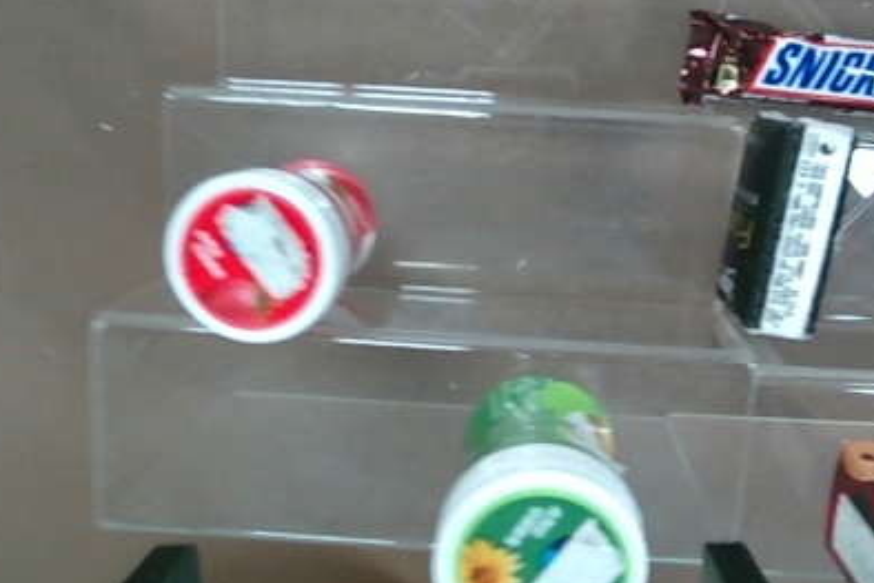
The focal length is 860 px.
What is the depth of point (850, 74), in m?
0.372
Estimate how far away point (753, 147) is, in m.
0.316
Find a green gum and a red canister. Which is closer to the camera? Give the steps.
Green gum: pixel (540, 535), depth: about 21.6 cm
Red canister: pixel (262, 249), depth: about 26.6 cm
Depths: 21.6 < 26.6
Answer: green gum
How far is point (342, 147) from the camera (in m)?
0.431
